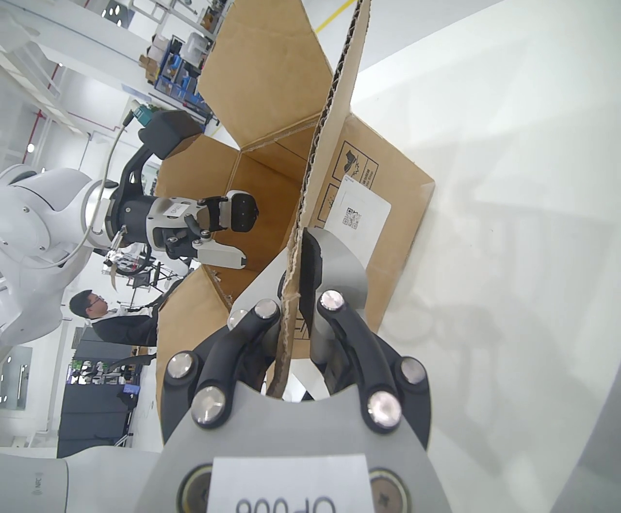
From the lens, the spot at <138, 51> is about 403.8 centimeters away.
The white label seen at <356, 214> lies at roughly 18.9 centimeters from the camera.
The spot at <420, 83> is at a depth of 33.8 centimeters.
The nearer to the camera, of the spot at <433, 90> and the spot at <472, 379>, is the spot at <472, 379>.
